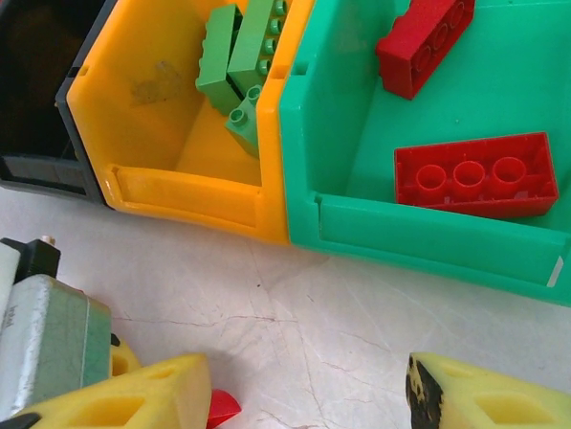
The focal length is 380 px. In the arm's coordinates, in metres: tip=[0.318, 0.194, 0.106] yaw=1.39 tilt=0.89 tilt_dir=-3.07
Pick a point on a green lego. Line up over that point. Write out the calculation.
Green lego: pixel (264, 16)
Going straight down, the gripper lands at: (368, 379)
Error right in the picture ≈ -0.040 m
Error up in the picture ≈ 0.208 m
Picture right, in the arm's axes = (cos(yaw), sin(yaw)) = (cos(1.39), sin(1.39)) = (0.180, 0.984)
Picture up, in the arm's axes = (-sin(yaw), cos(yaw)) = (-0.984, 0.180)
Move = error right × picture right + error up × picture up = -0.040 × (0.180, 0.984) + 0.208 × (-0.984, 0.180) = (-0.212, -0.002) m
Goal = tip + move = (0.318, 0.194) + (-0.212, -0.002) = (0.106, 0.192) m
Distance to move = √((-0.212)² + (-0.002)²) = 0.212 m
Lined up before moving (within 0.02 m)? 0.212 ≥ 0.02, so no
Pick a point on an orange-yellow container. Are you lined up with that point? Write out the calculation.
Orange-yellow container: pixel (166, 160)
Going straight down, the gripper lands at: (368, 379)
Error right in the picture ≈ -0.117 m
Error up in the picture ≈ 0.136 m
Picture right, in the arm's axes = (cos(yaw), sin(yaw)) = (cos(1.39), sin(1.39)) = (0.180, 0.984)
Picture up, in the arm's axes = (-sin(yaw), cos(yaw)) = (-0.984, 0.180)
Move = error right × picture right + error up × picture up = -0.117 × (0.180, 0.984) + 0.136 × (-0.984, 0.180) = (-0.155, -0.091) m
Goal = tip + move = (0.318, 0.194) + (-0.155, -0.091) = (0.163, 0.103) m
Distance to move = √((-0.155)² + (-0.091)²) = 0.180 m
Lined up (within 0.02 m)? 0.180 ≥ 0.02, so no
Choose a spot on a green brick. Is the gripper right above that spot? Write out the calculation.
Green brick: pixel (241, 124)
Going straight down, the gripper lands at: (368, 379)
Error right in the picture ≈ -0.054 m
Error up in the picture ≈ 0.133 m
Picture right, in the arm's axes = (cos(yaw), sin(yaw)) = (cos(1.39), sin(1.39)) = (0.180, 0.984)
Picture up, in the arm's axes = (-sin(yaw), cos(yaw)) = (-0.984, 0.180)
Move = error right × picture right + error up × picture up = -0.054 × (0.180, 0.984) + 0.133 × (-0.984, 0.180) = (-0.141, -0.029) m
Goal = tip + move = (0.318, 0.194) + (-0.141, -0.029) = (0.177, 0.165) m
Distance to move = √((-0.141)² + (-0.029)²) = 0.144 m
Lined up (within 0.02 m)? 0.144 ≥ 0.02, so no
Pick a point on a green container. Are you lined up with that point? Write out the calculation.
Green container: pixel (528, 69)
Going straight down, the gripper lands at: (368, 379)
Error right in the picture ≈ 0.099 m
Error up in the picture ≈ 0.150 m
Picture right, in the arm's axes = (cos(yaw), sin(yaw)) = (cos(1.39), sin(1.39)) = (0.180, 0.984)
Picture up, in the arm's axes = (-sin(yaw), cos(yaw)) = (-0.984, 0.180)
Move = error right × picture right + error up × picture up = 0.099 × (0.180, 0.984) + 0.150 × (-0.984, 0.180) = (-0.130, 0.124) m
Goal = tip + move = (0.318, 0.194) + (-0.130, 0.124) = (0.188, 0.318) m
Distance to move = √((-0.130)² + 0.124²) = 0.180 m
Lined up (within 0.02 m)? 0.180 ≥ 0.02, so no
